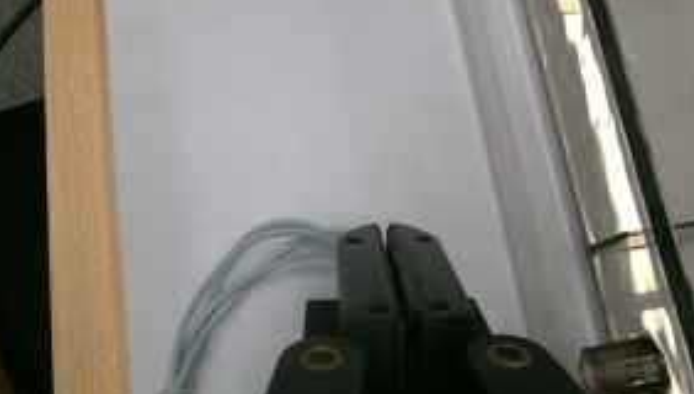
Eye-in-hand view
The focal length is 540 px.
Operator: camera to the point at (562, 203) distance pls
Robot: 11.6 centimeters from the camera.
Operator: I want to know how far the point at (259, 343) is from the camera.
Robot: I'd estimate 10.8 centimeters.
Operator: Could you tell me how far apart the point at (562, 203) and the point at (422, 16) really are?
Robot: ~5.4 centimeters
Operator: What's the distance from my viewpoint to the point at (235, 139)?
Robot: I'd estimate 12.0 centimeters.
